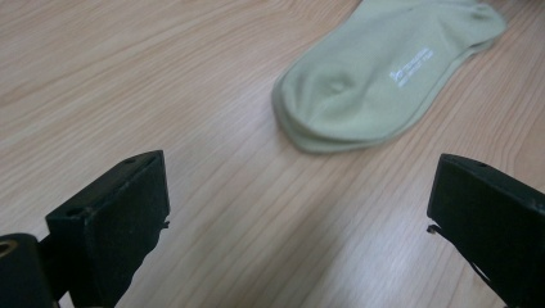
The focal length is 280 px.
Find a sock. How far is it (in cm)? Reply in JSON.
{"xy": [355, 93], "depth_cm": 15.0}
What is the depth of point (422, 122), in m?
0.164
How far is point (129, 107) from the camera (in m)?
0.144
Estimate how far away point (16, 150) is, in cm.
12.9
